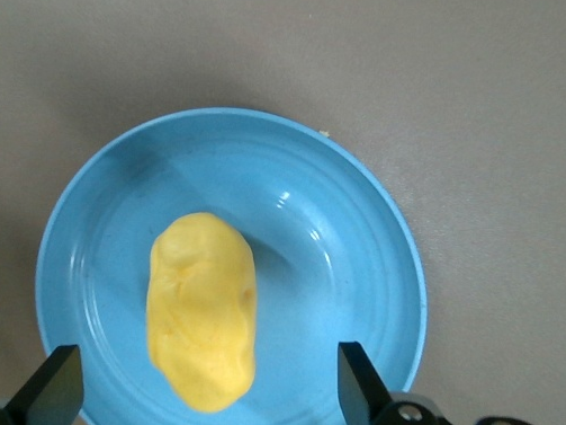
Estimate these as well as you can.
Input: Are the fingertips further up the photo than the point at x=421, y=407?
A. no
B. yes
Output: B
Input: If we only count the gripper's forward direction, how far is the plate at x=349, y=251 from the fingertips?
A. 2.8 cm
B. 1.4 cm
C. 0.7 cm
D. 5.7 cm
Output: D
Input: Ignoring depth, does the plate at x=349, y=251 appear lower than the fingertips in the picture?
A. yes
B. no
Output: B
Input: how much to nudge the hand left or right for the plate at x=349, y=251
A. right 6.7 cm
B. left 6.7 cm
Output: A
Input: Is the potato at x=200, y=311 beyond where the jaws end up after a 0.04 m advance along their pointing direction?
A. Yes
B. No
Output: B
